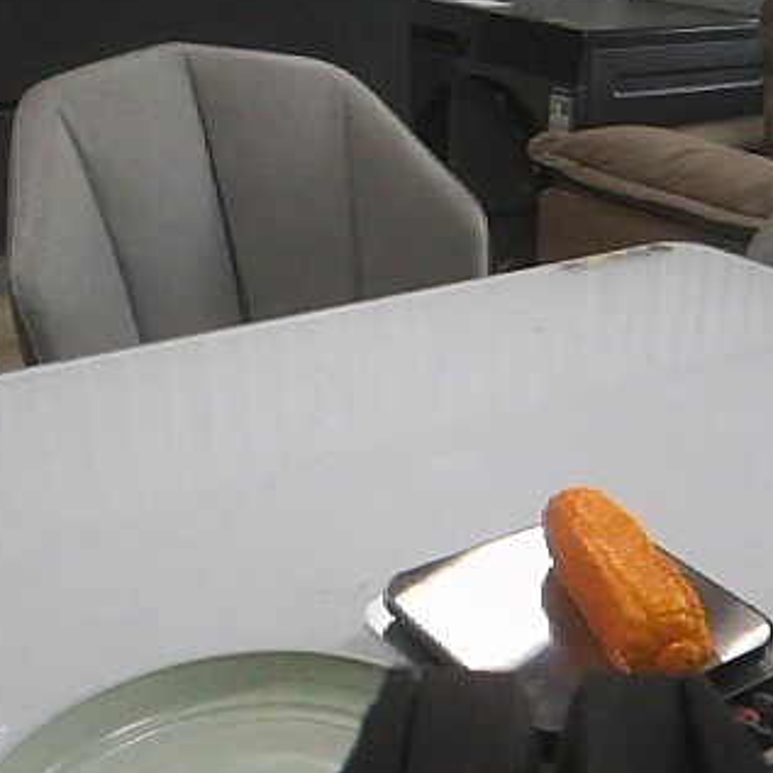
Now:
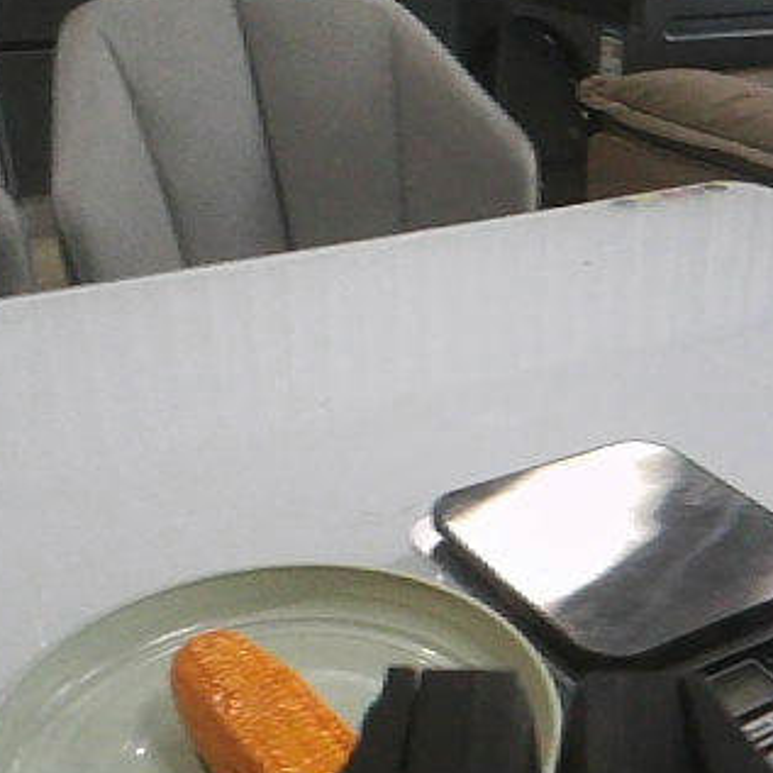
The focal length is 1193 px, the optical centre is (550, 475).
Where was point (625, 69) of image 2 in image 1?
[574, 126]
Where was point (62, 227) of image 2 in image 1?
[17, 302]
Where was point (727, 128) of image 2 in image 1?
[675, 182]
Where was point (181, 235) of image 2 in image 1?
[136, 305]
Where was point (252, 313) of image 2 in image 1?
[208, 389]
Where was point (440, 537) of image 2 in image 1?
[392, 617]
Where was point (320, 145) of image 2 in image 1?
[274, 213]
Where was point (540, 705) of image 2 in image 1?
out of view
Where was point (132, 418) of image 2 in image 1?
[90, 500]
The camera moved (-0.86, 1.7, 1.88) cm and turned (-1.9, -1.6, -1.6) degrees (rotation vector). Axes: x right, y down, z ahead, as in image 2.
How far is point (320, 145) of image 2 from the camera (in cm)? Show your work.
In image 1: (274, 213)
Lens distortion: small
Without the rotation = (274, 213) rotated by (1.9, 1.6, 1.6) degrees = (315, 166)
Parallax in y = 166 - 145 = 21 px
Pixels from centre = 166 - 475 = -309 px
Depth = (focal length × move down - pixels from centre × move ahead) / parallax = (1193 × 1.7 - (-309) × 1.88) / 21 = (2028.1 - (-580.92)) / 21 = 2609.02 / 21 = 124.2 cm
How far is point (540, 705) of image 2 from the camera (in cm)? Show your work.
In image 1: out of view, so can't triangulate
Depth ≈ 43.9 cm
